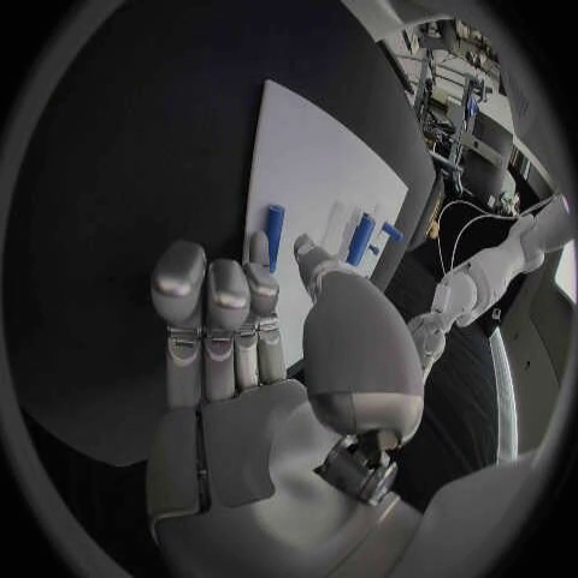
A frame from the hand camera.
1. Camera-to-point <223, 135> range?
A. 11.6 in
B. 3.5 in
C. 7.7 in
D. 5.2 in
B
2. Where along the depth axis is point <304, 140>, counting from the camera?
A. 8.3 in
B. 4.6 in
B
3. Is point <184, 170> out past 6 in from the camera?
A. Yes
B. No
B
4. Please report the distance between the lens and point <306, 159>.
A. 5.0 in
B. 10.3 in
A
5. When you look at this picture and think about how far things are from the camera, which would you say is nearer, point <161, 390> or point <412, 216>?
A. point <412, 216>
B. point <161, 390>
B
